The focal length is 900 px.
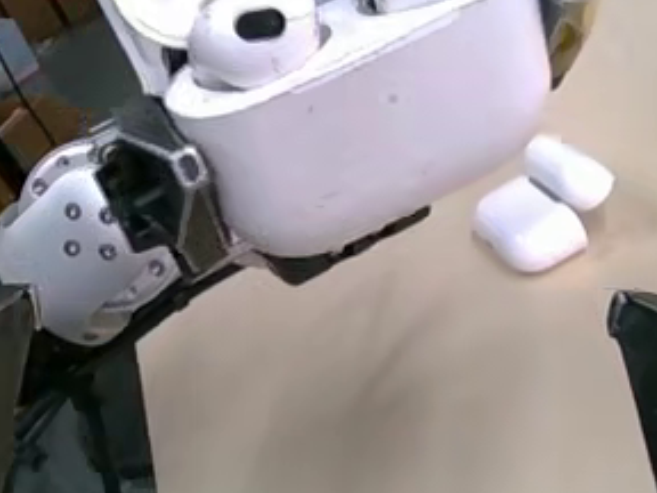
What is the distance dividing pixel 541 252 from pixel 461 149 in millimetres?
223

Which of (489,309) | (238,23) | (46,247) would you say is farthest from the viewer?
(489,309)

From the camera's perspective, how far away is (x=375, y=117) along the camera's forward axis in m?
0.161

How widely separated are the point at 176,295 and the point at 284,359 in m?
0.135

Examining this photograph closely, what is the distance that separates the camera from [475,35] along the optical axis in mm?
159

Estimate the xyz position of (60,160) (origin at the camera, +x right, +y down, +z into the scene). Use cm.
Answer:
(-8.1, -2.6, 26.7)

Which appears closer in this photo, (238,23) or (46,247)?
(238,23)

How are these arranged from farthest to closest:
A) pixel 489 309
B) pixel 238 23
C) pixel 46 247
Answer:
1. pixel 489 309
2. pixel 46 247
3. pixel 238 23

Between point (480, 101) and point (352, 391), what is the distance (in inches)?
9.75

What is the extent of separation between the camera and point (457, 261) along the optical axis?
1.422 ft

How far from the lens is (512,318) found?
391mm

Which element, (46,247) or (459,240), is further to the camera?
(459,240)

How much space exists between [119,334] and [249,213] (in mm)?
144

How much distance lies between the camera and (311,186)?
16.6 cm

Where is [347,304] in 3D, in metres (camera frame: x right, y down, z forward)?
(0.009, 0.028, 0.441)

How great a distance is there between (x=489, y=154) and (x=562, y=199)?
23.0cm

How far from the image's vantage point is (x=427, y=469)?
13.61 inches

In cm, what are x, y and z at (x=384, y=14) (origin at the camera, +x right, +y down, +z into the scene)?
(1.0, -4.2, 16.5)

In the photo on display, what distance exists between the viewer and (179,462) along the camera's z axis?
0.397 m

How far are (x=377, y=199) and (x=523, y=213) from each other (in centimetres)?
23.0

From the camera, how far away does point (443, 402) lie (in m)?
0.370

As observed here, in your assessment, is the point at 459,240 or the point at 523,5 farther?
the point at 459,240

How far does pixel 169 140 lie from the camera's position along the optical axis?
0.587 ft
